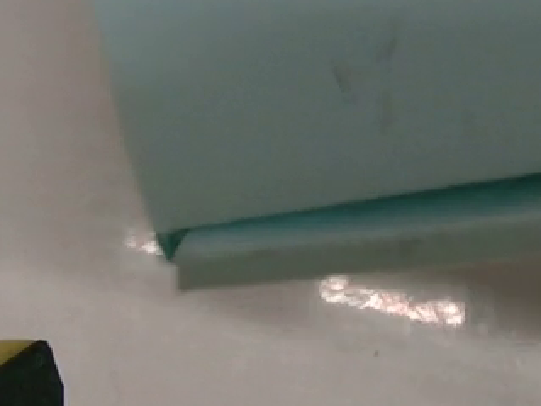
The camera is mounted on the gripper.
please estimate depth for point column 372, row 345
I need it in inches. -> about 4.8 inches
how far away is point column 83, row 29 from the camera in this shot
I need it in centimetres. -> about 12.2 centimetres
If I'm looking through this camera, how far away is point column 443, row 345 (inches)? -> about 4.6 inches
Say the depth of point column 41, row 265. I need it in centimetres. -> about 13.9 centimetres
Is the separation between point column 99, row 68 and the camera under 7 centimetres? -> no
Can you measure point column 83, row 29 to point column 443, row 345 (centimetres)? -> about 8.5 centimetres
